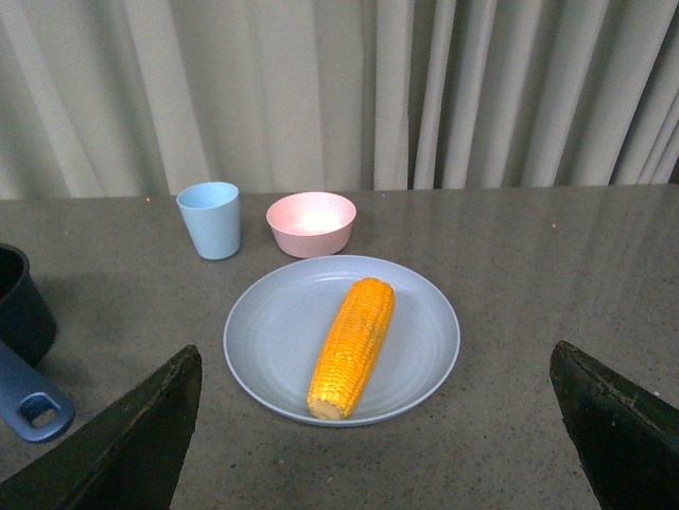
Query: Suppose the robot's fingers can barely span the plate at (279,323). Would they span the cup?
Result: Yes
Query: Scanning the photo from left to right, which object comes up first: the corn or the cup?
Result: The cup
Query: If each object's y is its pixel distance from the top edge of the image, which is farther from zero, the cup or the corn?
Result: The corn
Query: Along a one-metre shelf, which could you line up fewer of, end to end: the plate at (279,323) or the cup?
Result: The plate
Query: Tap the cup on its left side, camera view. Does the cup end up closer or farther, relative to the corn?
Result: Closer
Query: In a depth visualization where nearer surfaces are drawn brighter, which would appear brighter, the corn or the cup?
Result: The corn
